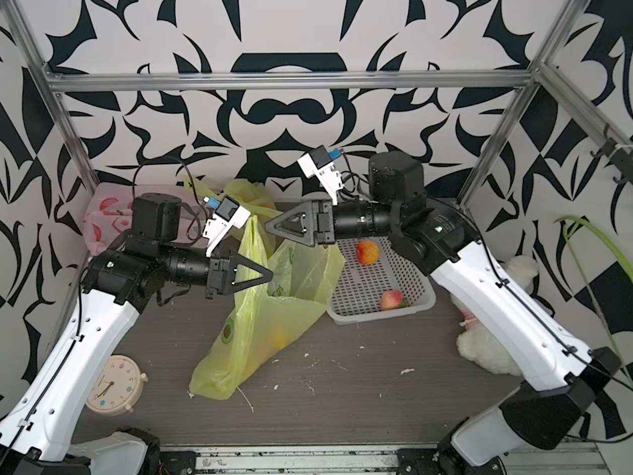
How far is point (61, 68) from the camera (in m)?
0.941
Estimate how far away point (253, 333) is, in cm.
62.3
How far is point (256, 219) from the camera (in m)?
0.581
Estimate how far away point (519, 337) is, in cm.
43.7
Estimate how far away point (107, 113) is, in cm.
103.3
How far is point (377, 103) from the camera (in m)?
1.022
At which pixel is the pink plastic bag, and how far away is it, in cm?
(104, 221), 110.5 cm
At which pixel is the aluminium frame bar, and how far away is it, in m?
(55, 80), 0.926 m
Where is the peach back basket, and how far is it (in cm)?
(391, 300), 92.9 cm
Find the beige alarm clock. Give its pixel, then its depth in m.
(118, 388), 0.832 m
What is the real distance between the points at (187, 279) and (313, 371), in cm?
46.3
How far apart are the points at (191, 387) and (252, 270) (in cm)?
33.8
